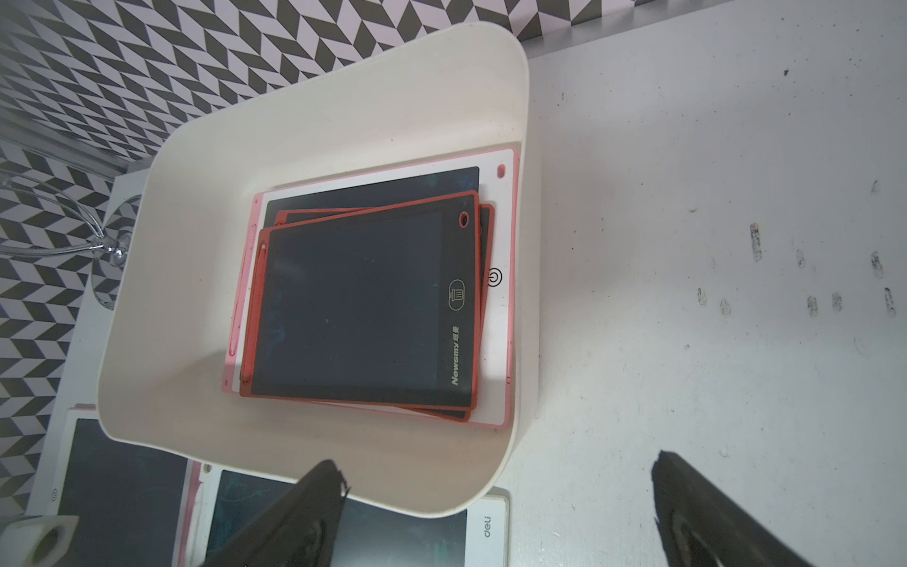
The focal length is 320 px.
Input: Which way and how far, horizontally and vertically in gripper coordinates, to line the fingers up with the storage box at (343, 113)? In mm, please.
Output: 101 mm left; 93 mm up
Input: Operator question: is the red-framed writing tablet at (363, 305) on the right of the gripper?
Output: no
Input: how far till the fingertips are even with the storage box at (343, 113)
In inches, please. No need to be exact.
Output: 9 in
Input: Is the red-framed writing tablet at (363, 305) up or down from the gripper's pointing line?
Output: down
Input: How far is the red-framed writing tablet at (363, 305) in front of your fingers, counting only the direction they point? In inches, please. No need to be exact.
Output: 6 in
